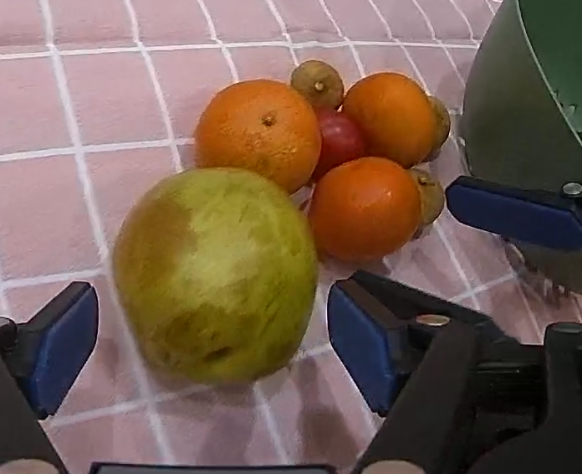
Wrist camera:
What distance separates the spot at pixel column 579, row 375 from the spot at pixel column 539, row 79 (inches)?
7.2
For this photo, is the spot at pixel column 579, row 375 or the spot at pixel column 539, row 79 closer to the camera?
spot at pixel column 579, row 375
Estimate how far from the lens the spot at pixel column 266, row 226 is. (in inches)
6.7
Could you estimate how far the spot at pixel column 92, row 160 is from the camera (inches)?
8.7
